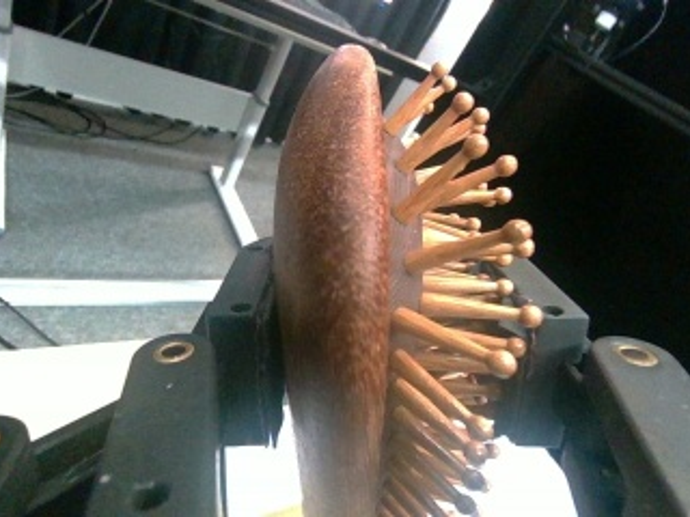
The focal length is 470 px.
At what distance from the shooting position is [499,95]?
1258 mm

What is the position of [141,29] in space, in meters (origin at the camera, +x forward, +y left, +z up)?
(1.531, 0.679, 0.765)

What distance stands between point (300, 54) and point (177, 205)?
0.89m

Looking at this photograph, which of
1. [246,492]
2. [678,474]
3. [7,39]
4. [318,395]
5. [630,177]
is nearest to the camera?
[678,474]

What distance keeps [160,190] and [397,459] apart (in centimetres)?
169.6

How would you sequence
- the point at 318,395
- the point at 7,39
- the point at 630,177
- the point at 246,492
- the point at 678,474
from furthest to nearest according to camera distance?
the point at 7,39, the point at 630,177, the point at 246,492, the point at 318,395, the point at 678,474

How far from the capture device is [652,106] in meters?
1.04

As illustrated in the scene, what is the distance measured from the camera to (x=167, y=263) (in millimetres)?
1373

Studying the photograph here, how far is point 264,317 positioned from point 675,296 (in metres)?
1.16

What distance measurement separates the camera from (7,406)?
0.31 metres

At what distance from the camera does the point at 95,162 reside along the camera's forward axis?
1.58m

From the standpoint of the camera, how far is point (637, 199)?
1064mm

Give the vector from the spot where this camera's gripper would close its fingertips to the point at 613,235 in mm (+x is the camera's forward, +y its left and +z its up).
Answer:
(987, -617, 60)

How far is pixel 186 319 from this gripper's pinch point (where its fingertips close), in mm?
1225

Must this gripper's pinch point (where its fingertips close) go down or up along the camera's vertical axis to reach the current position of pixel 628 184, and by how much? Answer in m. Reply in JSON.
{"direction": "up", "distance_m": 0.178}

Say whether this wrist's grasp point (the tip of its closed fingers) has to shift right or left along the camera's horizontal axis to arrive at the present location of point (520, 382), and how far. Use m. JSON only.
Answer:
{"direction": "right", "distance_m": 0.024}

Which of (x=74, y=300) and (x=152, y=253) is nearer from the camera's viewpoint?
(x=74, y=300)

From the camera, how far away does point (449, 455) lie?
0.251 ft

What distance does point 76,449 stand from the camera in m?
0.06

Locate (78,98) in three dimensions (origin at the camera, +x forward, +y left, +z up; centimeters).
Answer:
(181.7, 105.7, 63.7)

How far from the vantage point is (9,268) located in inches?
43.95

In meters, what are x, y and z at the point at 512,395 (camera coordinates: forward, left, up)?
(0.082, -0.029, -0.024)

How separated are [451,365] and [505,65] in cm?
134.0

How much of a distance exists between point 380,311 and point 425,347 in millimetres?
16

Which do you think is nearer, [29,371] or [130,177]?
[29,371]

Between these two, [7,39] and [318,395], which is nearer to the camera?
[318,395]

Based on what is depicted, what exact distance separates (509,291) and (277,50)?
150.1 centimetres
